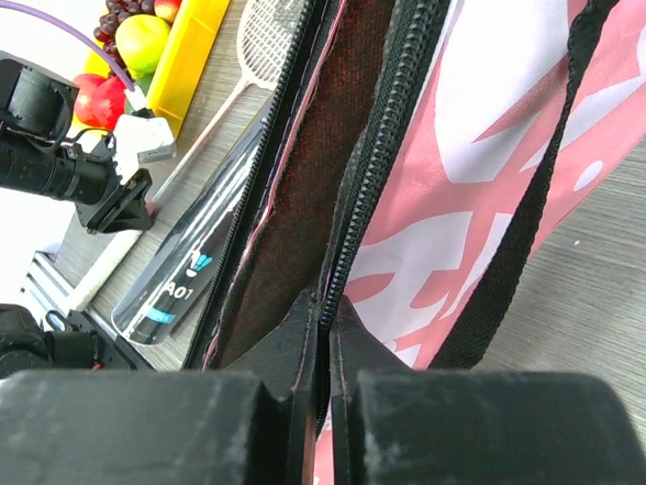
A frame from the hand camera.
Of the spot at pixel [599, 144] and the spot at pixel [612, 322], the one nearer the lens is the spot at pixel [599, 144].
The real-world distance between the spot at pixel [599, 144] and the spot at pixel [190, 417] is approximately 24 cm.
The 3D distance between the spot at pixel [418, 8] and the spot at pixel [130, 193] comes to 46 cm.
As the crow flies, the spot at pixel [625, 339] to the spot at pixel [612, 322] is 1 cm.
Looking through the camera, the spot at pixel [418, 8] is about 9 cm away.
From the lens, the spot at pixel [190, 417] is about 3 cm away.
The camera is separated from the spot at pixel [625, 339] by 26 cm.
